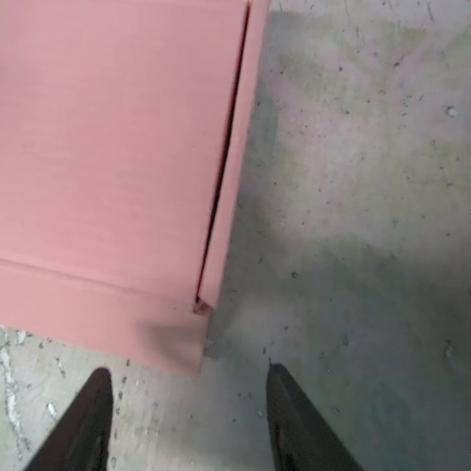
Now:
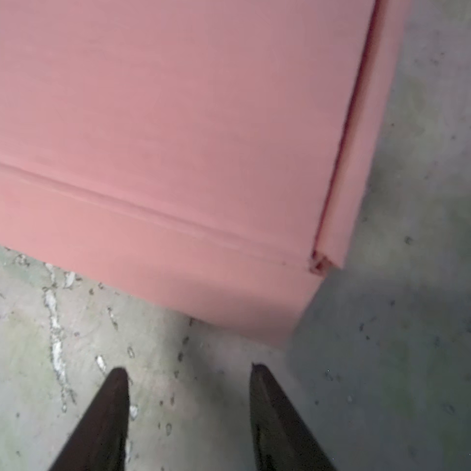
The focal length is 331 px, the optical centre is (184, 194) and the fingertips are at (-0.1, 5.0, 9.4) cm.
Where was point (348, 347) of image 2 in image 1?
[255, 368]
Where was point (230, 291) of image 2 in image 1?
[146, 333]
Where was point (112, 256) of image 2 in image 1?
[52, 314]
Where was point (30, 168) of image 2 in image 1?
out of view
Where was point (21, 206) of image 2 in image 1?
out of view
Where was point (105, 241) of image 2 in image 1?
[46, 301]
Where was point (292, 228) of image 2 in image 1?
[178, 281]
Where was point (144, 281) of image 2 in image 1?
[82, 332]
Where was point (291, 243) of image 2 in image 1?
[178, 293]
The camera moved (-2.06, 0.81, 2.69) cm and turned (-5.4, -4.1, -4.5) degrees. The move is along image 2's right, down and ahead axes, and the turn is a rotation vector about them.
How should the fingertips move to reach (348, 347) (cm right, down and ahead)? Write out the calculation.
Same point in image 1: (255, 368)
Lens distortion: small
With the camera's turn undone = (255, 368) rotated by (5.4, 4.1, 4.5) degrees = (264, 338)
Parallax in x = 264 - 348 = -84 px
Pixels from centre = 264 - 184 = 80 px
Depth = (focal length * move right - pixels from centre * move ahead) / parallax = (331 * (-2.06) - 80 * 2.69) / (-84) = (-681.86 - 215.2) / (-84) = -897.06 / (-84) = 10.7 cm
Right of the camera: about 5.3 cm
Down from the camera: about 4.6 cm
From the fingertips = (right, down, depth) - fingertips = (5.3, 4.6, 10.7) - (-0.1, 5.0, 9.4) = (5.4, -0.4, 1.3) cm
Would the fingertips close on that exact spot? no
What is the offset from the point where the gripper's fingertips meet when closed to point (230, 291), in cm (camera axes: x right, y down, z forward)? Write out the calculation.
Same point in image 1: (146, 333)
Lens distortion: small
With the camera's turn undone = (146, 333) rotated by (5.4, 4.1, 4.5) degrees = (162, 295)
Parallax in x = 162 - 230 = -68 px
Pixels from centre = 162 - 184 = -22 px
Depth = (focal length * move right - pixels from centre * move ahead) / parallax = (331 * (-2.06) - (-22) * 2.69) / (-68) = (-681.86 - (-59.18)) / (-68) = -622.68 / (-68) = 9.2 cm
Right of the camera: about 1.3 cm
Down from the camera: about 2.5 cm
From the fingertips = (right, down, depth) - fingertips = (1.3, 2.5, 9.2) - (-0.1, 5.0, 9.4) = (1.4, -2.5, -0.2) cm
Would the fingertips close on that exact spot? no
